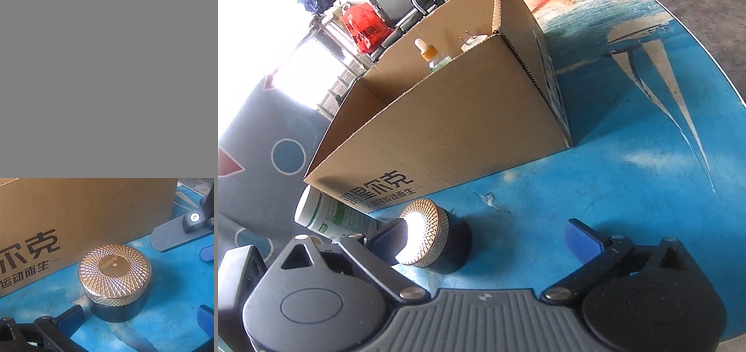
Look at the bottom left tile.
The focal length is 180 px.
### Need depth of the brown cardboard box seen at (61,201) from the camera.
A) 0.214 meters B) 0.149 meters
B) 0.149 meters

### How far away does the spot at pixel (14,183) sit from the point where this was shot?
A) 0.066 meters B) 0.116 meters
B) 0.116 meters

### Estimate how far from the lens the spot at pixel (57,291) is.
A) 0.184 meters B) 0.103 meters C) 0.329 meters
A) 0.184 meters

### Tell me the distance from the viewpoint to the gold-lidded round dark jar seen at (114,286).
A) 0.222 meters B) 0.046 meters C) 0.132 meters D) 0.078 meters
C) 0.132 meters

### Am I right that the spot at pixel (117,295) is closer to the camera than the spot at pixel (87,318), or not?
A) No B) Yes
B) Yes

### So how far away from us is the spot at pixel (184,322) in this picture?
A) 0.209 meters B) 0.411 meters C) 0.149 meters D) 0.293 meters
C) 0.149 meters

